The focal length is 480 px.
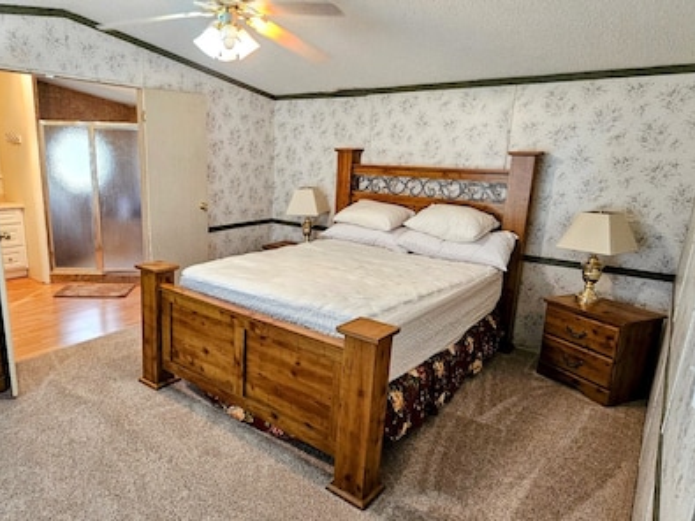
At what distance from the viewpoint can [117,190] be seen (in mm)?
4940

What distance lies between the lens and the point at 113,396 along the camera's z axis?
264 centimetres

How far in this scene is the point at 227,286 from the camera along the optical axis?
2.54 meters

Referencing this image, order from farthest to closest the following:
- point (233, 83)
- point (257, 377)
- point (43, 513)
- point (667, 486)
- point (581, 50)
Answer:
point (233, 83) → point (581, 50) → point (257, 377) → point (43, 513) → point (667, 486)

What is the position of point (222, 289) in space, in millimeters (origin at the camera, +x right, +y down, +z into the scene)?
(-696, 160, 2559)

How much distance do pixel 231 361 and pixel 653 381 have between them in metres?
2.37

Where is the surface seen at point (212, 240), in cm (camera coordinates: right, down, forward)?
(-132, -20, 446)

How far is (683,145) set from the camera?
3.16 metres

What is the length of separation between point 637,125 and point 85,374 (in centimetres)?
381

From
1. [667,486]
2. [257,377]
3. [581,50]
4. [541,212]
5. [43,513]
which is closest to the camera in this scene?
[667,486]

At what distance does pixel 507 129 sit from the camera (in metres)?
3.66

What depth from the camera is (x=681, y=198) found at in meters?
3.20

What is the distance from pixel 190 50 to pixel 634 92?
3052 millimetres

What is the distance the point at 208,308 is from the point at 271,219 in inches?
105

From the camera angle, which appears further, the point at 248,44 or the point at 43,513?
the point at 248,44

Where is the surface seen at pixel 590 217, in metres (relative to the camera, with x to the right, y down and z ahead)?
(1.43, -0.26, 3.14)

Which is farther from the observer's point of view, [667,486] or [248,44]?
[248,44]

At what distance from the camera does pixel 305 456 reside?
2.32 meters

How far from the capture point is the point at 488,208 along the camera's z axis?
3797mm

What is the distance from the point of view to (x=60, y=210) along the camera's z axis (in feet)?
15.6

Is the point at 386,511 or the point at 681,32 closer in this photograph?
the point at 386,511

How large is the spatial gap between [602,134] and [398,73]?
1.41 meters

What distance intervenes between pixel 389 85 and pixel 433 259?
152 centimetres
